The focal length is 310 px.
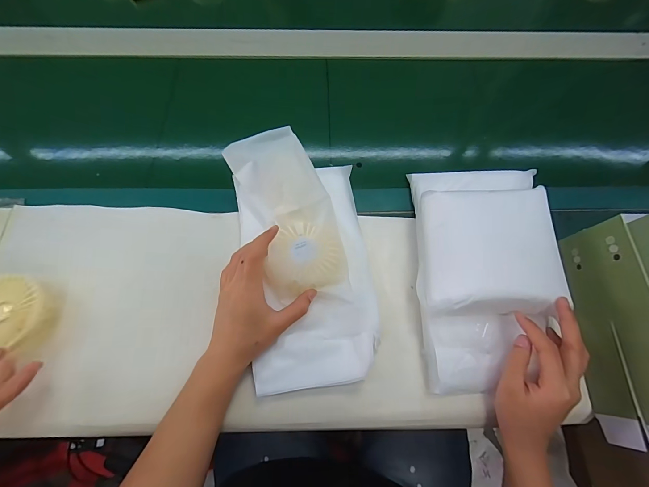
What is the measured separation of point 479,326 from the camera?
1.155 ft

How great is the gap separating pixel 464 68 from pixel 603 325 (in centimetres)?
95.5

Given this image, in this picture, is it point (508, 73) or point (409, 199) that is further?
point (508, 73)

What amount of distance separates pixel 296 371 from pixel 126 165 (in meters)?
0.414

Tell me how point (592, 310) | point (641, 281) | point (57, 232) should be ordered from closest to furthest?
point (641, 281) < point (592, 310) < point (57, 232)

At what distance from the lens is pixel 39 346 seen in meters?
0.353

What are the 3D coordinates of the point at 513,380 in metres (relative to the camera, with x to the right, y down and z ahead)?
(0.191, 0.138, 0.317)

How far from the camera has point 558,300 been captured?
320mm

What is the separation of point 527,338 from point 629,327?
0.332 ft

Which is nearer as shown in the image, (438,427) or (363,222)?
(438,427)

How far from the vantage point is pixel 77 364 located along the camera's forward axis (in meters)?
0.379

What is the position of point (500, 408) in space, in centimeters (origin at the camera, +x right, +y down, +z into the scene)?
(18.2, 17.0, 32.4)

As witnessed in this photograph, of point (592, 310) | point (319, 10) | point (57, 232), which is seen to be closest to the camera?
point (592, 310)

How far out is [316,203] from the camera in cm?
38.3

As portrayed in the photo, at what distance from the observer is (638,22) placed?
0.932m

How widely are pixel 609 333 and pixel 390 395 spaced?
0.801 feet

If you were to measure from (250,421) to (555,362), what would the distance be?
314 mm

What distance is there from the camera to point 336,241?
14.37 inches

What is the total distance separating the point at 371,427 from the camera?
1.172 ft

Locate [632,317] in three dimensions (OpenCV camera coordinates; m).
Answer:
(0.309, 0.075, 0.314)

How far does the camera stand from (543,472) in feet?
1.019

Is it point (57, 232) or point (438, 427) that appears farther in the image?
point (57, 232)

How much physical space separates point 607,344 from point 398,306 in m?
0.221
